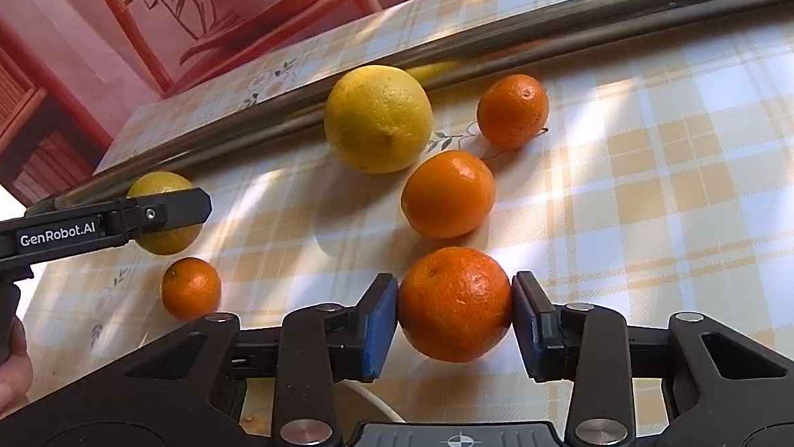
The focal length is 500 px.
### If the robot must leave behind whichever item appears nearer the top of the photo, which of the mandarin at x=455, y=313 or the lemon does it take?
the mandarin

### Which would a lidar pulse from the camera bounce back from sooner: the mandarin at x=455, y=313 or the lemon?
the mandarin

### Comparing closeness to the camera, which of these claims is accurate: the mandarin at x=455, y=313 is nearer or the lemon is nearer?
the mandarin is nearer

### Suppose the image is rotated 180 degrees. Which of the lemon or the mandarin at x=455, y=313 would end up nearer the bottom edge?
the lemon

